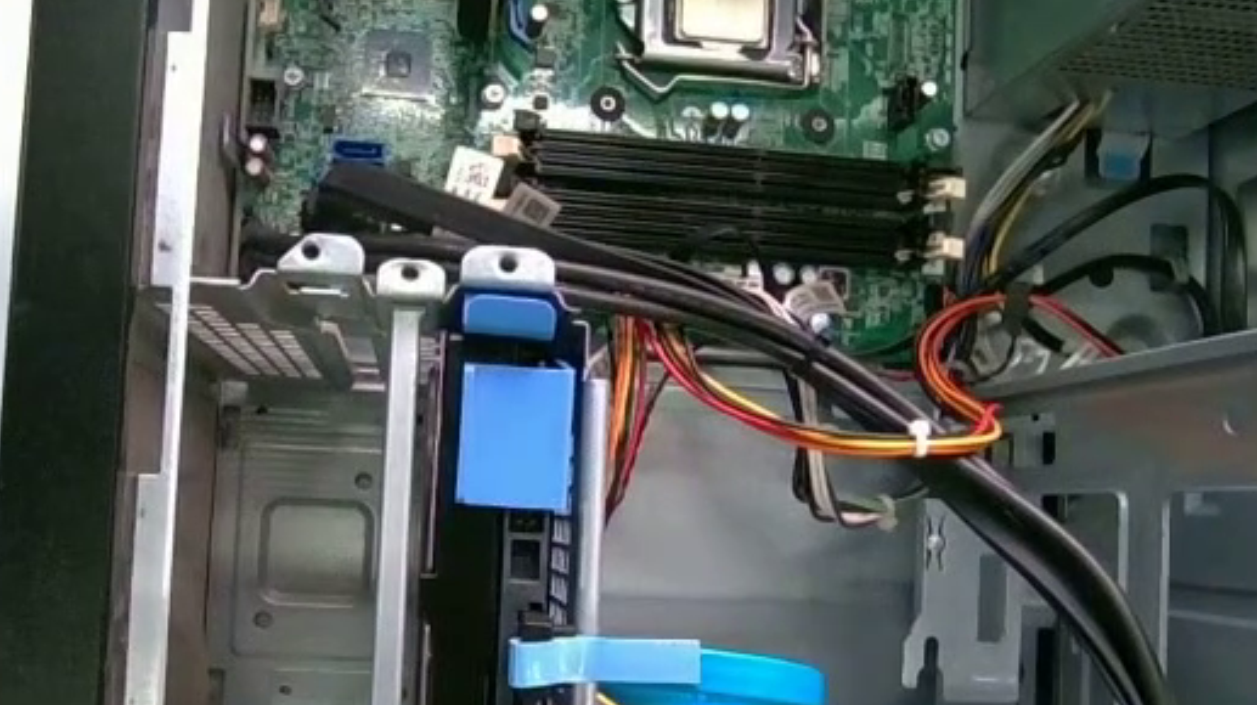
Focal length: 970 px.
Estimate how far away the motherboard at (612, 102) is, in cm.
33.3
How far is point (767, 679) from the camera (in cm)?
17.6
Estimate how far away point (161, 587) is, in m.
0.161
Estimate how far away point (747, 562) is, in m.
0.342
